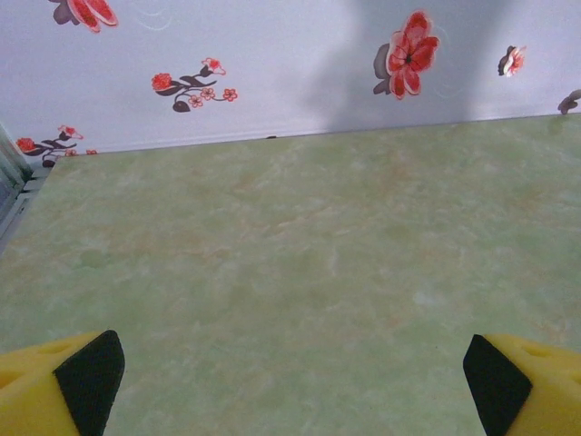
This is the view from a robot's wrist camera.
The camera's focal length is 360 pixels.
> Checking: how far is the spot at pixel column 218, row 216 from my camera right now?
456 mm
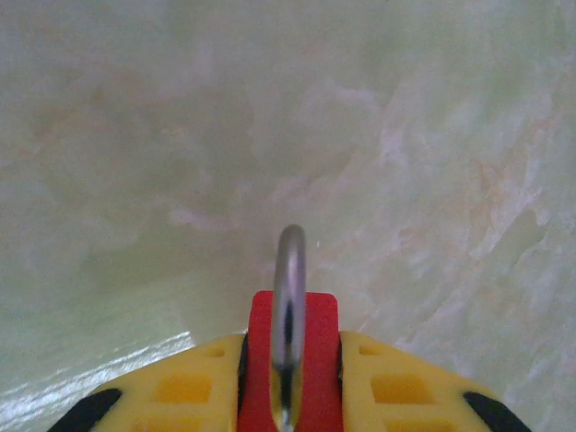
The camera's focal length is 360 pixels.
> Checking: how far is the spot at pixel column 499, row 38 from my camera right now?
151 mm
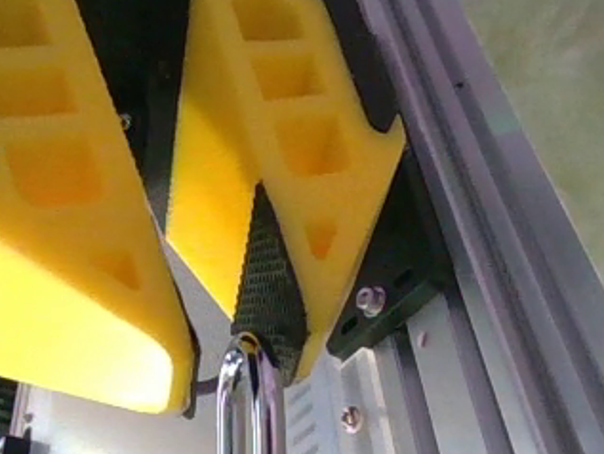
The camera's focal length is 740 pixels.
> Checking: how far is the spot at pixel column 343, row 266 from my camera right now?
99 mm
